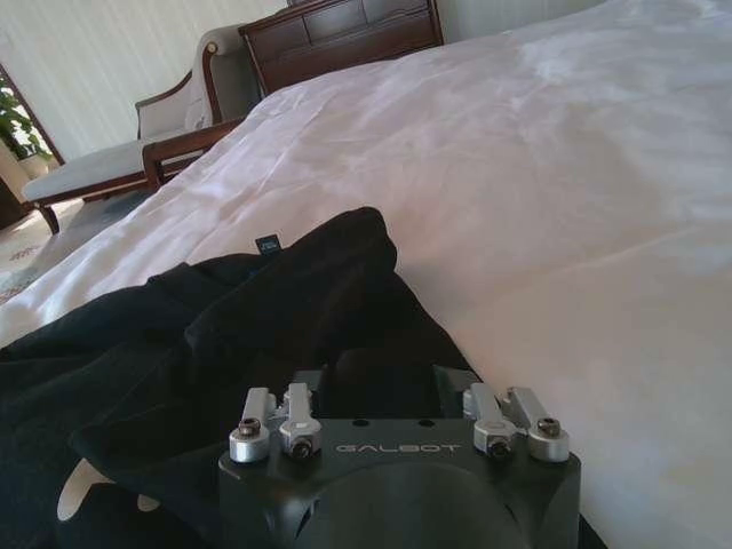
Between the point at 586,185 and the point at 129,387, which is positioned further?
the point at 586,185

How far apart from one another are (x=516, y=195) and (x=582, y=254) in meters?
0.101

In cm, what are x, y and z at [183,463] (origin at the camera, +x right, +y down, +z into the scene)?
(-7.5, 8.0, 18.9)

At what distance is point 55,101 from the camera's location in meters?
3.447

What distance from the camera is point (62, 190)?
3080 mm

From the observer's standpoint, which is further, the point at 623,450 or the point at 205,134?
the point at 205,134

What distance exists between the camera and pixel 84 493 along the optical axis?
0.201 meters

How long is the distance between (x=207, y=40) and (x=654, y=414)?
111.40 inches

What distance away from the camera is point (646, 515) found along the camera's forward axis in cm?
15.6

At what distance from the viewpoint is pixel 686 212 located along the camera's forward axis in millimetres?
298

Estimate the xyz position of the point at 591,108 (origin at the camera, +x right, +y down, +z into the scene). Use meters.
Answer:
(0.249, -0.182, 0.477)

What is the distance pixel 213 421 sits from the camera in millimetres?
232

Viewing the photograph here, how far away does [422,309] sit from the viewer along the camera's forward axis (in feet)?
0.913

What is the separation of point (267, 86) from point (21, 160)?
10.356ft

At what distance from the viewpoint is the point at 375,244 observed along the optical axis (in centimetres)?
29.4

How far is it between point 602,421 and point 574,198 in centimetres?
20.9

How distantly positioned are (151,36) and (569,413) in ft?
12.370

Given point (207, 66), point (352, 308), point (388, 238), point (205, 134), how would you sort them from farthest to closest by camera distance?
point (207, 66) → point (205, 134) → point (388, 238) → point (352, 308)

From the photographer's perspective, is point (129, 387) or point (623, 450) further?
point (129, 387)

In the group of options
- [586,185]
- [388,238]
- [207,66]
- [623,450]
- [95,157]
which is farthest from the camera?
[95,157]

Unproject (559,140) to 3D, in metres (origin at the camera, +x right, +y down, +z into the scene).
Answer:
(0.195, -0.134, 0.435)

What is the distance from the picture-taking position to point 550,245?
305 mm

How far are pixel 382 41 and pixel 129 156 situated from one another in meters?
1.813
